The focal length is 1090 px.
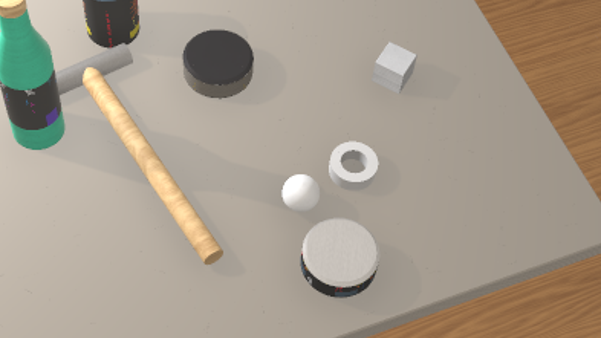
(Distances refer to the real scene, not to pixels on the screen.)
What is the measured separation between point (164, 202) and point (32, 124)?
17.0cm

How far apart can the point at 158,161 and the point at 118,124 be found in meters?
0.069

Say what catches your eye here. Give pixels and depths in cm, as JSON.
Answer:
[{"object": "can", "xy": [340, 257], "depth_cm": 117.5}, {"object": "bottle", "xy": [26, 74], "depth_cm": 114.6}, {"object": "cube", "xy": [393, 68], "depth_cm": 131.7}]

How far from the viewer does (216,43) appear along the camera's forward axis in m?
1.322

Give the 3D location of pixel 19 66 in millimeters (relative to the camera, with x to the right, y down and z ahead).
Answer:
(-293, -107, 1139)

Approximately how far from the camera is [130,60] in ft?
4.341

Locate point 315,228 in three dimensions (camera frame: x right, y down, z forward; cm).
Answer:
(1.7, 6.5, 119.2)

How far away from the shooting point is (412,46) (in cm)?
138.7

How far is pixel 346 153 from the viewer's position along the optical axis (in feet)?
4.177

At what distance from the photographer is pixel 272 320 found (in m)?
1.167

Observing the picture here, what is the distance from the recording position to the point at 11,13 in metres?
1.084

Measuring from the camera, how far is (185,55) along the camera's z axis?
4.294 ft

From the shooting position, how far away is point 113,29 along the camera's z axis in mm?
1314
